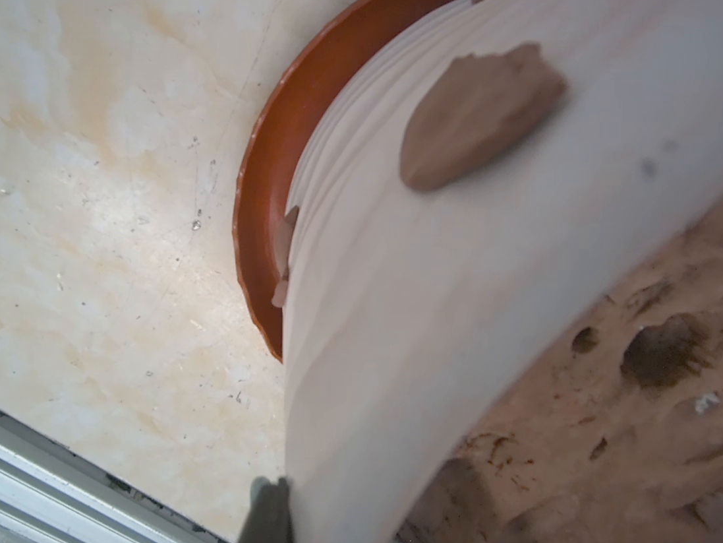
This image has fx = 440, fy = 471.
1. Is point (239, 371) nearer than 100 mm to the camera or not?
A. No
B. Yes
A
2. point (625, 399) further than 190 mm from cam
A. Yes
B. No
B
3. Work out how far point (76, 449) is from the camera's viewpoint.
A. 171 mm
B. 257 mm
B
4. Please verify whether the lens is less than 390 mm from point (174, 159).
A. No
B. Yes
B
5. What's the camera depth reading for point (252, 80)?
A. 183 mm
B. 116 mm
A
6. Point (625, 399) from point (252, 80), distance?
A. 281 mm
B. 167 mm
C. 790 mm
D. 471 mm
B
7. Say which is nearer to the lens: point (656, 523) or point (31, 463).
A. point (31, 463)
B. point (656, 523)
B
